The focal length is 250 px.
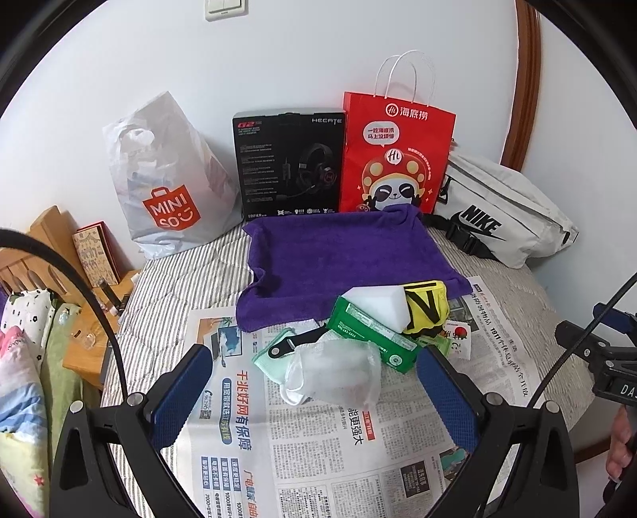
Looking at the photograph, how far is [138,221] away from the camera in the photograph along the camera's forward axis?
371 millimetres

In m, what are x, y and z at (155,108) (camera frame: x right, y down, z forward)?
(-0.214, -0.225, 0.215)

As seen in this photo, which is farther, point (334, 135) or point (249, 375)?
point (334, 135)

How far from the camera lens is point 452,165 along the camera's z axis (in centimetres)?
44.4

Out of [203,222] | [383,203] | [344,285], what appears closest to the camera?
[344,285]

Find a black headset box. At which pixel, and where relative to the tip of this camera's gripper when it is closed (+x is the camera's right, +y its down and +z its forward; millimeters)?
(291, 163), offset (-46, -257, 311)

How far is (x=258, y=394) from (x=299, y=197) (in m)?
0.390

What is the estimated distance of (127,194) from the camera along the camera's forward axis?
12.49 inches

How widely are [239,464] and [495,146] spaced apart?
0.953m

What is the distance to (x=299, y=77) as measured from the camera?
380mm

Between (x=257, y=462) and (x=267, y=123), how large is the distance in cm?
51.6

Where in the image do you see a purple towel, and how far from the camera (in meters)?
[342,255], 0.448 meters

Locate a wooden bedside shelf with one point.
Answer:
(93, 358)

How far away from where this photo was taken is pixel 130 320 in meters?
0.339

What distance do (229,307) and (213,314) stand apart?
29 mm

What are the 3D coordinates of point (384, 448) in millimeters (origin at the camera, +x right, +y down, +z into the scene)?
(80, 196, 221)

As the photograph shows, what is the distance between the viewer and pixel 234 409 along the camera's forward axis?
25.6cm

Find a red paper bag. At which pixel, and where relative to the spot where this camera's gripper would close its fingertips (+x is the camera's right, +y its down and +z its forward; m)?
(394, 159), offset (0.164, -0.275, 0.310)

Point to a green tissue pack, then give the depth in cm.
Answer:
(370, 335), 29.5 cm

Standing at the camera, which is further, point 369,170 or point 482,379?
point 369,170

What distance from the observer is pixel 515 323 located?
338mm

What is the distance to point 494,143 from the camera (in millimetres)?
516

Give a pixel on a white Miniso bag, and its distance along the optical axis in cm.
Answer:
(167, 179), 31.2 cm
